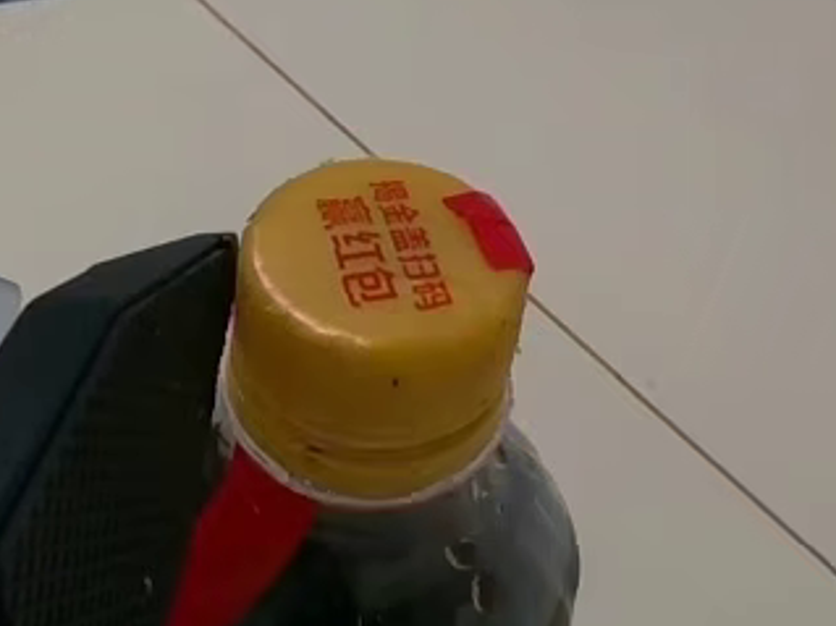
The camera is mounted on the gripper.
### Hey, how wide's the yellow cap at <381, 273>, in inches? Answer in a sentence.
A grasp on the yellow cap at <381, 273> requires a jaw opening of about 1.1 in.

